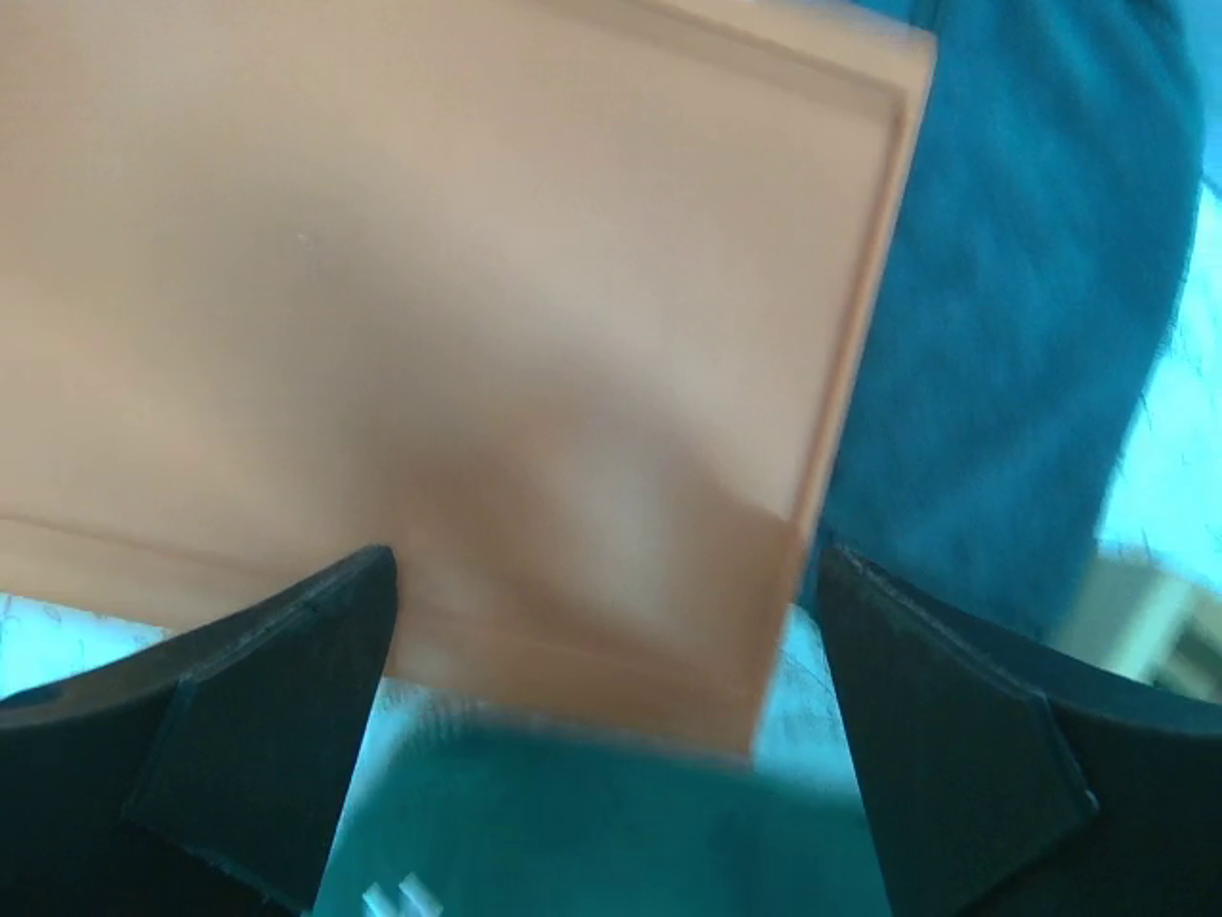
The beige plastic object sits 156 millimeters from the camera.
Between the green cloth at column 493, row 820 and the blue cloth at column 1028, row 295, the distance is 292 millimeters.
